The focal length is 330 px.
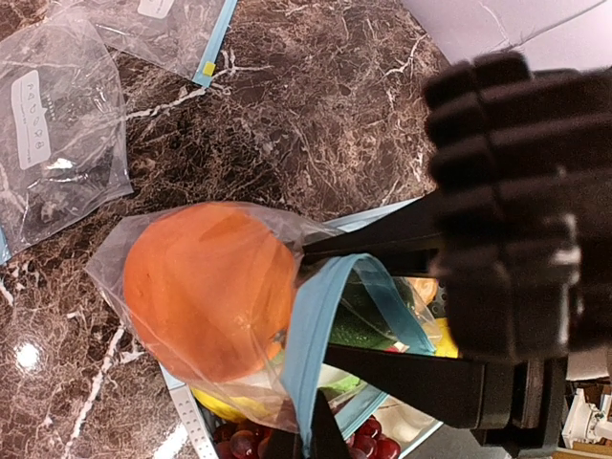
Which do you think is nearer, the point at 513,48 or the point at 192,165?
the point at 192,165

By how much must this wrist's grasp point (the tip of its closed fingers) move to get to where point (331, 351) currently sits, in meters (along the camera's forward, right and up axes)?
(0.017, 0.009, 0.012)

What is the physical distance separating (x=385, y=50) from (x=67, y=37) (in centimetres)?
40.2

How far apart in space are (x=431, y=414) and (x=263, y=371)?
0.185 feet

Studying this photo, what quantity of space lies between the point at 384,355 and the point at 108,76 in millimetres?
284

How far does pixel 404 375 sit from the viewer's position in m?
0.092

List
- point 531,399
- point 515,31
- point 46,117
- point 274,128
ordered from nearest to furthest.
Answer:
point 531,399
point 46,117
point 274,128
point 515,31

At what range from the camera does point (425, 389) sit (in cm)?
8.7

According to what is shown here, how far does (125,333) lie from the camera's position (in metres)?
0.221

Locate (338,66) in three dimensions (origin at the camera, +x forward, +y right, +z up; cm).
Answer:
(36.3, 5.0, 20.0)

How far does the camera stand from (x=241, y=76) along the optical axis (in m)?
0.298

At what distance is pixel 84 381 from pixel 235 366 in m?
0.184

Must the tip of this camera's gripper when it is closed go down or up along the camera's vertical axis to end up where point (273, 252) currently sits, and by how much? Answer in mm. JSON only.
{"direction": "up", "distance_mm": 46}

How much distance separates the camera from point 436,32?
0.523 meters

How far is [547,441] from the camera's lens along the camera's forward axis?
0.202 ft

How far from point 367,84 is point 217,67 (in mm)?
193

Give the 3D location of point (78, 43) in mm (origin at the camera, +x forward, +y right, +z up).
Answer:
(208, -190, 162)

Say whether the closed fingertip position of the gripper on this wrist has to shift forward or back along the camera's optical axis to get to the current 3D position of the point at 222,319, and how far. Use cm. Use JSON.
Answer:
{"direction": "forward", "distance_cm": 1.7}

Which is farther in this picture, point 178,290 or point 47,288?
point 47,288

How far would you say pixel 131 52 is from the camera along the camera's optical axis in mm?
245

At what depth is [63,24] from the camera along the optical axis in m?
0.200

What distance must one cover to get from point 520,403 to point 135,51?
1.159 ft

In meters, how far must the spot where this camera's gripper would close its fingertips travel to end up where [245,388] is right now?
0.024

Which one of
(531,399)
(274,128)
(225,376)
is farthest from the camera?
(274,128)

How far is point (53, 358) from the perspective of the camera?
7.46 inches

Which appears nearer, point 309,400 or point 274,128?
point 309,400

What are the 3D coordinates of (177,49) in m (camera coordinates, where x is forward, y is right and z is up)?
(0.264, -0.114, 0.172)
